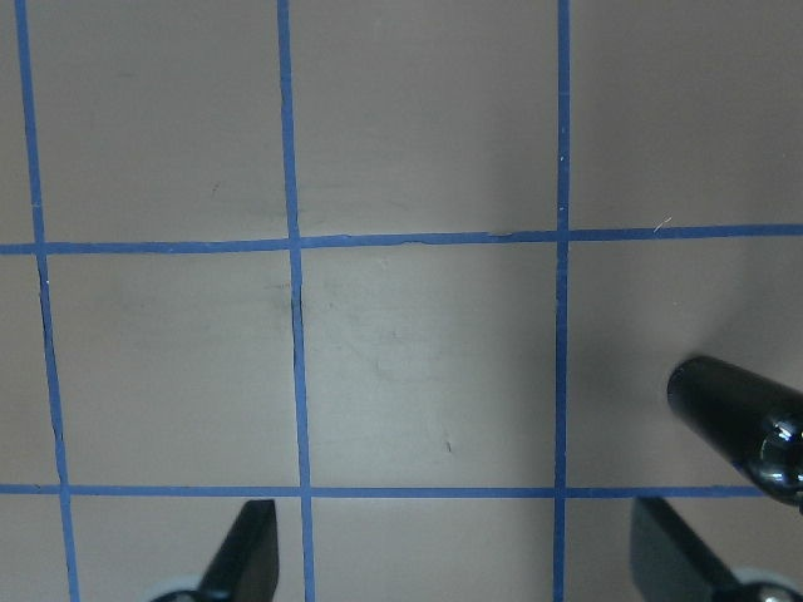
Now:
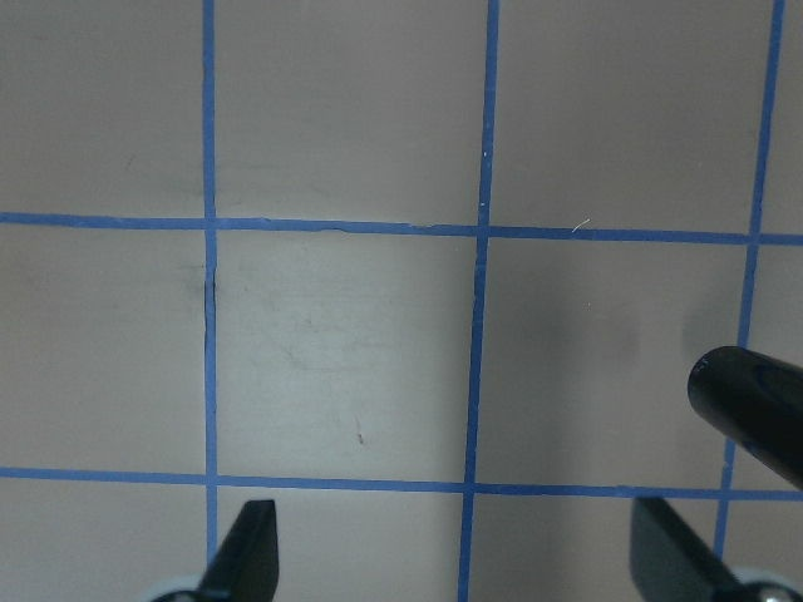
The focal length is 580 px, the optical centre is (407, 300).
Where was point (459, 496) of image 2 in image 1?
[550, 500]
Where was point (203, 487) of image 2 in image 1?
[298, 499]
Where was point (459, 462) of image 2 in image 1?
[549, 467]
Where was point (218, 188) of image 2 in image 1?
[301, 209]
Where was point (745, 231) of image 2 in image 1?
out of view
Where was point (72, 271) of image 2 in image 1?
[165, 296]
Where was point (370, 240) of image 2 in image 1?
[450, 250]
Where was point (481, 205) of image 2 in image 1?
[559, 209]
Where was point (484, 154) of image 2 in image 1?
[561, 159]
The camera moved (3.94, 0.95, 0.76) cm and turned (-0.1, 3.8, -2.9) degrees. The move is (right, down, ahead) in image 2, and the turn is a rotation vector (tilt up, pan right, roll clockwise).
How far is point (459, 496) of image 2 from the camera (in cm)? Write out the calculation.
Match in image 1: (550, 500)
Lens distortion: small
With the camera's turn undone = (550, 500) rotated by (0.1, -3.8, 2.9) degrees = (500, 502)
Shift in x = 500 - 459 = 41 px
Pixels from centre = 500 - 407 = 93 px
Depth = (focal length * move right - pixels from centre * move ahead) / shift = (580 * 3.94 - 93 * 0.76) / 41 = (2285.2 - 70.68) / 41 = 2214.52 / 41 = 54.0 cm
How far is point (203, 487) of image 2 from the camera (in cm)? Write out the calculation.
Match in image 1: (298, 499)
Lens distortion: small
With the camera's turn undone = (298, 499) rotated by (0.1, -3.8, 2.9) degrees = (248, 494)
Shift in x = 248 - 203 = 45 px
Pixels from centre = 248 - 407 = -159 px
Depth = (focal length * move right - pixels from centre * move ahead) / shift = (580 * 3.94 - (-159) * 0.76) / 45 = (2285.2 - (-120.84)) / 45 = 2406.04 / 45 = 53.5 cm
